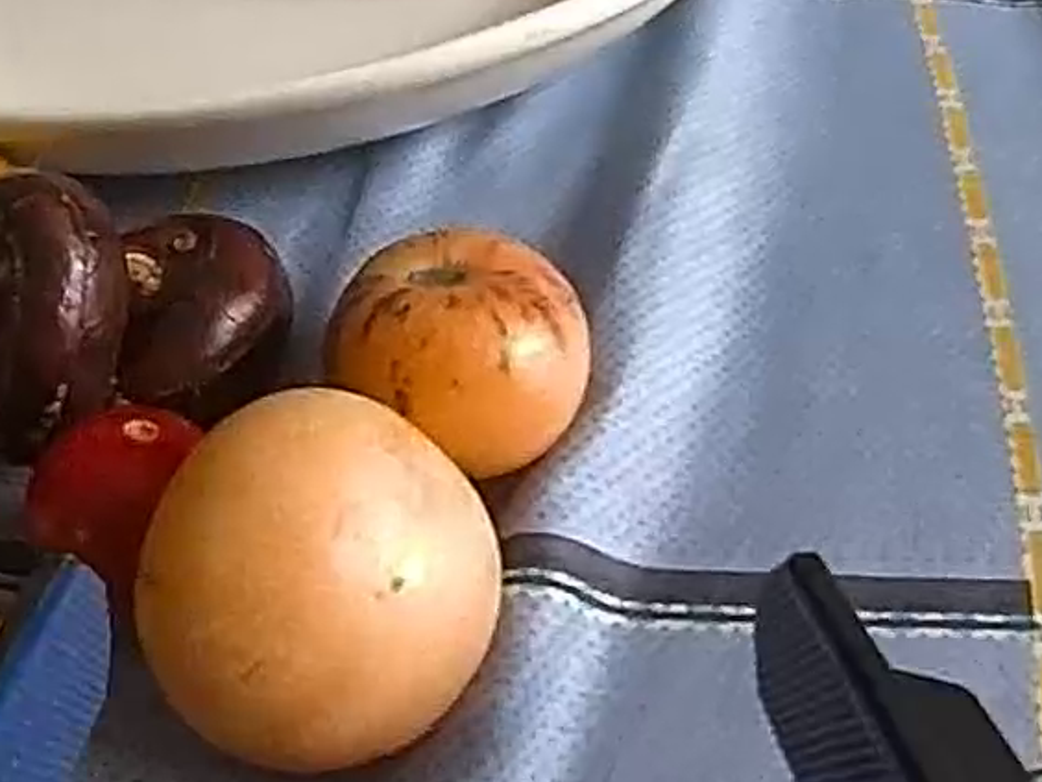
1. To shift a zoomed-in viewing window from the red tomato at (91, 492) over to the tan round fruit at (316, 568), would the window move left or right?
right
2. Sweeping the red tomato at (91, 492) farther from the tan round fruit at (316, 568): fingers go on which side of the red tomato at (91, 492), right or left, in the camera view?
right
